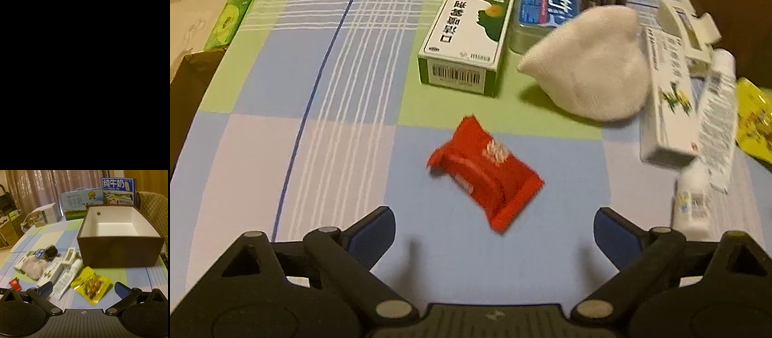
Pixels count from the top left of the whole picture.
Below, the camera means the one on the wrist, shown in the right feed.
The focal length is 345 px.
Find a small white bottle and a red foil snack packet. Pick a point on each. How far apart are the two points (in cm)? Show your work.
Small white bottle: at (694, 200), depth ~ 19.8 cm
Red foil snack packet: at (485, 173), depth ~ 19.9 cm
Gap across the image ~ 14.0 cm
Depth gap = 19.9 - 19.8 = 0.1 cm
Straight-line distance = sqrt(gap across the image**2 + depth gap**2) = sqrt(14.0**2 + 0.1**2) = 14.0 cm
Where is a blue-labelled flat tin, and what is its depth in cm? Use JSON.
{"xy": [542, 9], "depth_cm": 26.4}
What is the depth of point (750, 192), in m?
0.233
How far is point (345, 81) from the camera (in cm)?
24.6
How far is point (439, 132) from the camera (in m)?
0.233
